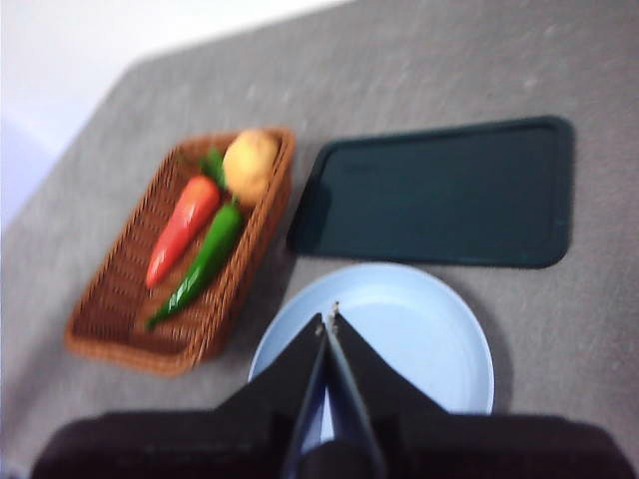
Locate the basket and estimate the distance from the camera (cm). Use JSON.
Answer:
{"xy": [121, 330], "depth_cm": 46.5}

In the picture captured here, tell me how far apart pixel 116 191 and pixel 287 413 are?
713mm

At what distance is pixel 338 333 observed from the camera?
4.45 inches

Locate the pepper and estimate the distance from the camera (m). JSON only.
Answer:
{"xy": [201, 263], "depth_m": 0.462}

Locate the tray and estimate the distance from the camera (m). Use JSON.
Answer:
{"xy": [439, 195], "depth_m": 0.430}

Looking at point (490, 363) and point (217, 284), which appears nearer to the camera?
point (490, 363)

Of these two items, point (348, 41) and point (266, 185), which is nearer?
point (266, 185)

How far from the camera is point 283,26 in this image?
0.771 metres

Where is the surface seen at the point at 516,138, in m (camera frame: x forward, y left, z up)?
(0.429, -0.179, 0.095)

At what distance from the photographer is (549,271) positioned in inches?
13.95

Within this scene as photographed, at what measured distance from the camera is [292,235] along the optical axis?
0.483 m

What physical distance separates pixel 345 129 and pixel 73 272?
1.393 feet

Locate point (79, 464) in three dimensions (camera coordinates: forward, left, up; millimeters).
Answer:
(53, 29, -26)

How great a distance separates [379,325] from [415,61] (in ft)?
1.150

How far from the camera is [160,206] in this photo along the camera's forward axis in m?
0.525

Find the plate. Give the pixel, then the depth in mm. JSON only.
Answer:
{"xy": [419, 330], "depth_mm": 373}

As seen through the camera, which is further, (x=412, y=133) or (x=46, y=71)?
(x=46, y=71)

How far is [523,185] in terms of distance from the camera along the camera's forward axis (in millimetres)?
399

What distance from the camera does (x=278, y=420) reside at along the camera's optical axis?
63mm

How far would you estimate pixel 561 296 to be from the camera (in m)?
0.340

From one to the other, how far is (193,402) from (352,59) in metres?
0.479
